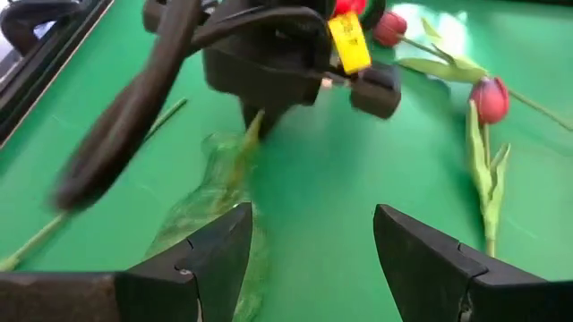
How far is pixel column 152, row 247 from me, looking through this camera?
About 21.4 cm.
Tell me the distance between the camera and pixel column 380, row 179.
About 24.7 cm.
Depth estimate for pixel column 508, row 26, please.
About 35.6 cm.
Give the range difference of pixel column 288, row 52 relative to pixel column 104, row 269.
About -6.8 cm.
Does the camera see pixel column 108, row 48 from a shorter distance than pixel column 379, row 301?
No.
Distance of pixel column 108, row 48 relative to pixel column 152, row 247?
About 24.3 cm.
